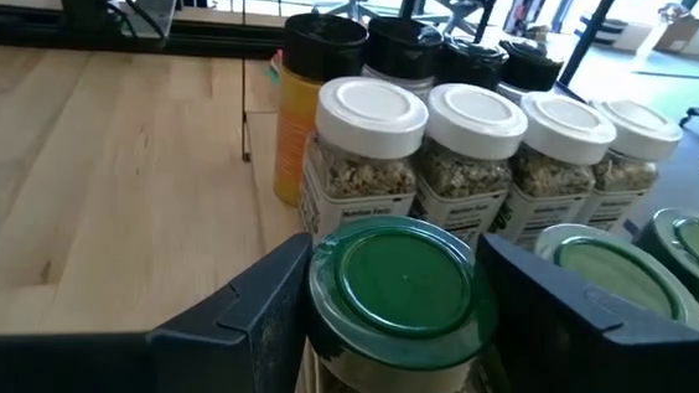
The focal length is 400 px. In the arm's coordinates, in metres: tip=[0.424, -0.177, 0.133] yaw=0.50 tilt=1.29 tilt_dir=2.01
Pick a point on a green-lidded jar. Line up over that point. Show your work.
Green-lidded jar: pixel (391, 282)
Where the gripper would land: (397, 250)
Offset right in the picture ≈ -0.005 m
Offset up in the picture ≈ -0.019 m
Picture right, in the arm's axes = (cos(yaw), sin(yaw)) = (cos(0.50), sin(0.50)) = (0.878, 0.479)
Picture up, in the arm's axes = (-sin(yaw), cos(yaw)) = (-0.479, 0.878)
Move = offset right × picture right + offset up × picture up = -0.005 × (0.878, 0.479) + (-0.019) × (-0.479, 0.878) = (0.005, -0.019) m
Goal = tip + move = (0.424, -0.177) + (0.005, -0.019) = (0.429, -0.196) m
Distance to move = √(0.005² + (-0.019)²) = 0.01965 m
Lined up to begin with (within 0.02 m)? 0.01965 < 0.02, so yes
